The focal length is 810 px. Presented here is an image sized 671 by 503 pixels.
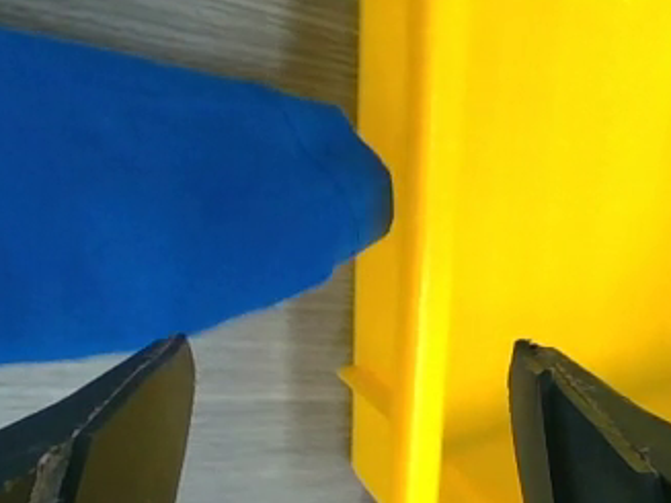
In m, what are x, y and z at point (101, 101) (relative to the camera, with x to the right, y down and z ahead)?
(-0.060, -0.039, 0.210)

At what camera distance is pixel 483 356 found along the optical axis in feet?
1.02

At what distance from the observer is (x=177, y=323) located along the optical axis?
22.8 centimetres

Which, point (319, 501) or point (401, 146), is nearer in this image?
point (401, 146)

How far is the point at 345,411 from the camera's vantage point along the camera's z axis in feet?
0.94

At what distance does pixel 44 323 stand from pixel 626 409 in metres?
0.16

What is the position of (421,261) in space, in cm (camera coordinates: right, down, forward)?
(2.3, 0.3, 21.4)

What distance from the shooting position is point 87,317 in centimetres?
21.5

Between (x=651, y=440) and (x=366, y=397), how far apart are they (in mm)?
166

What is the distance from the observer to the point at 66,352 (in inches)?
8.61

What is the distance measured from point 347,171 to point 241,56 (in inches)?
1.81

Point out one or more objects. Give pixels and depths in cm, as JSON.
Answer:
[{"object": "yellow tray", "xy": [612, 81], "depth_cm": 30.1}]

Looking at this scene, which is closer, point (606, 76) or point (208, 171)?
point (208, 171)

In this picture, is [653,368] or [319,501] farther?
[653,368]

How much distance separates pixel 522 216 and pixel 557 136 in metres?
0.03

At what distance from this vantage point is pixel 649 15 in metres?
0.30

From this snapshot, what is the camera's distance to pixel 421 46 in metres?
0.20

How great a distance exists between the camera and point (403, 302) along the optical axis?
222 mm
